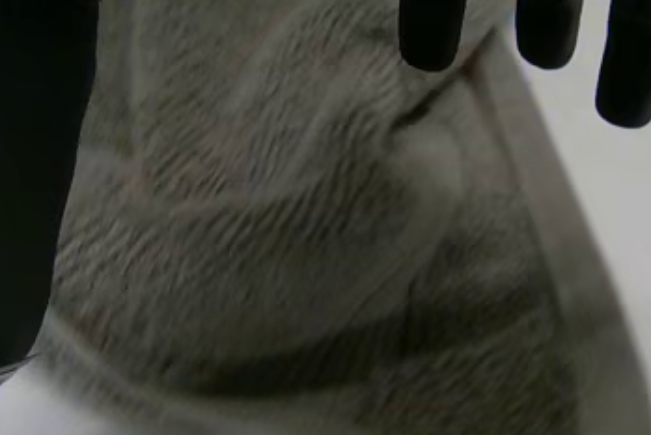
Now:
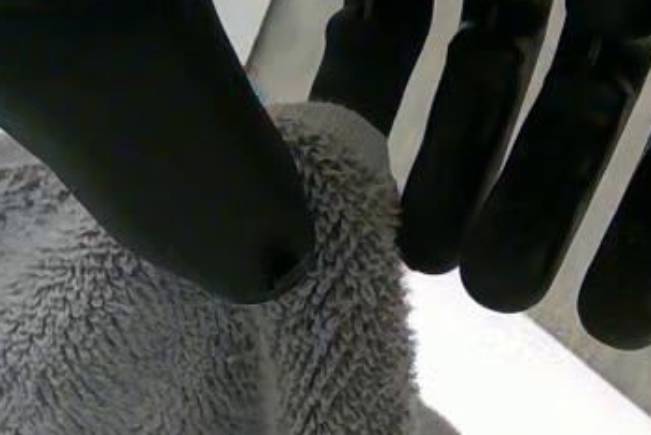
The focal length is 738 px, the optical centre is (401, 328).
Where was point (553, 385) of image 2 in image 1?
out of view
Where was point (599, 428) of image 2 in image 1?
out of view
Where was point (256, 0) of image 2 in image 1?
out of view
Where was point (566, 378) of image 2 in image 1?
out of view
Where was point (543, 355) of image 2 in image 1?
out of view
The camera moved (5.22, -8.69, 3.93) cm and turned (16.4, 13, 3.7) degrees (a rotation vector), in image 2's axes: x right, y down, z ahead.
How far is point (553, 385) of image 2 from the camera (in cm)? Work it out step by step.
In image 1: out of view, so can't triangulate
Depth by eye ≈ 60.9 cm
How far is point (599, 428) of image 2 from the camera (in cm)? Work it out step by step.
In image 1: out of view, so can't triangulate
Depth by eye ≈ 58.0 cm
